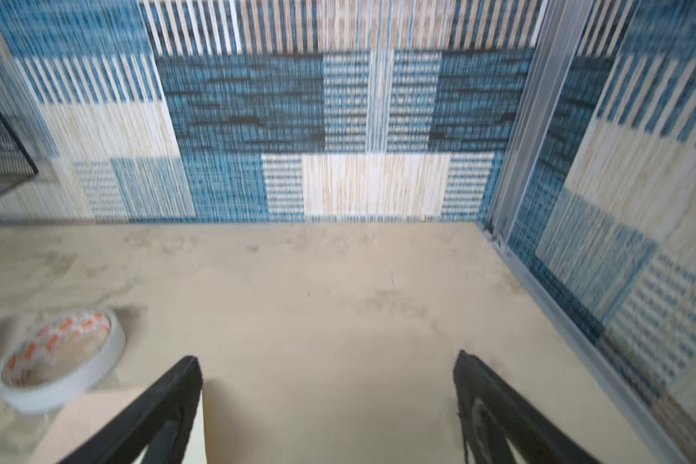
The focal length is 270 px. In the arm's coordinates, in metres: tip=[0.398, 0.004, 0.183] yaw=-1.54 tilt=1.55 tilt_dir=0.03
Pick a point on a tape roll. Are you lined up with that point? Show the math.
Tape roll: at (39, 399)
Where the gripper would land, going straight down: below the image
Error right in the image ≈ -0.246 m
Error up in the image ≈ 0.079 m
Image right, in the arm's axes = (cos(yaw), sin(yaw)) = (cos(-1.54), sin(-1.54)) = (0.031, -1.000)
Image up, in the arm's axes = (-sin(yaw), cos(yaw)) = (1.000, 0.031)
Move = error right × image right + error up × image up = -0.246 × (0.031, -1.000) + 0.079 × (1.000, 0.031) = (0.071, 0.248) m
New position = tip + move = (0.398, 0.004) + (0.071, 0.248) = (0.469, 0.252) m
Distance to move = √(0.071² + 0.248²) = 0.258 m
Lined up (within 0.02 m)? 0.258 ≥ 0.02, so no
